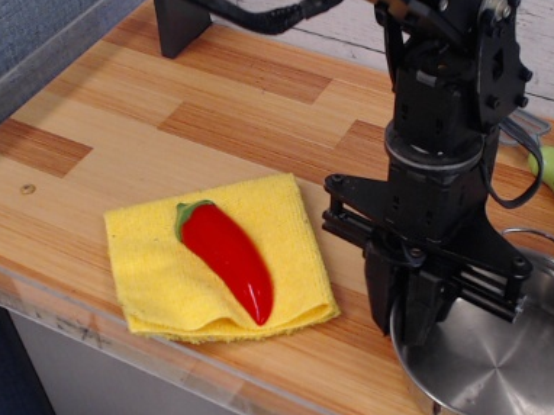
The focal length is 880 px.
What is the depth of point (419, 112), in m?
0.340
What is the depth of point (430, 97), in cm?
33.3
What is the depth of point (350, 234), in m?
0.413
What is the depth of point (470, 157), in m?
0.346
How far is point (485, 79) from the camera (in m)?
0.317
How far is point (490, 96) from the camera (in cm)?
32.8
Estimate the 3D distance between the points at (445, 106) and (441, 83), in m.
0.009
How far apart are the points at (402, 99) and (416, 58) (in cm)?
1.6
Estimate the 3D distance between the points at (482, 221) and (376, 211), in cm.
4.7
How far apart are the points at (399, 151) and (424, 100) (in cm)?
2.4
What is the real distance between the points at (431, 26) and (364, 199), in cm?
12.0
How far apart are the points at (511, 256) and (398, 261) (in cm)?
5.6
